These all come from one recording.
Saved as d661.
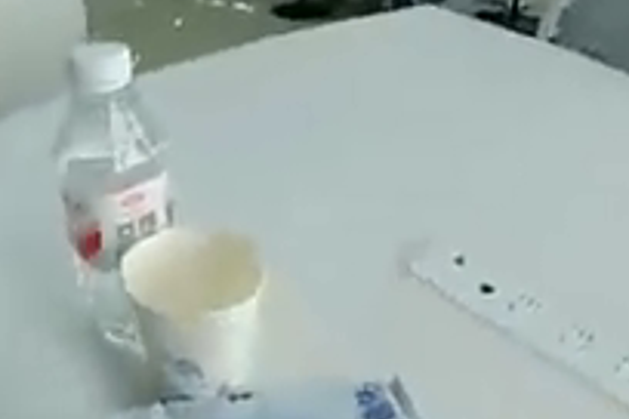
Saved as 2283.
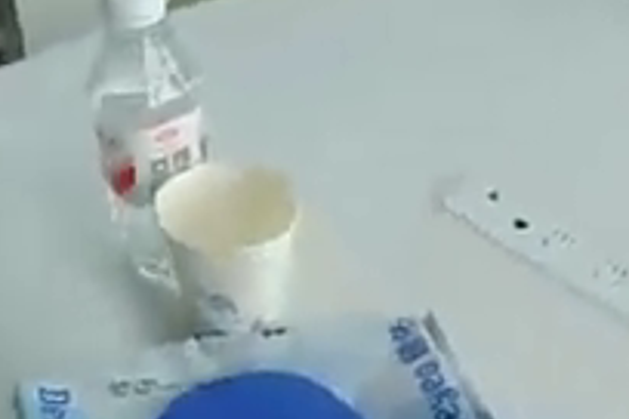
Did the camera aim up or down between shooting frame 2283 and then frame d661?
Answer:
up
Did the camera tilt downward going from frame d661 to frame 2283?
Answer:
yes
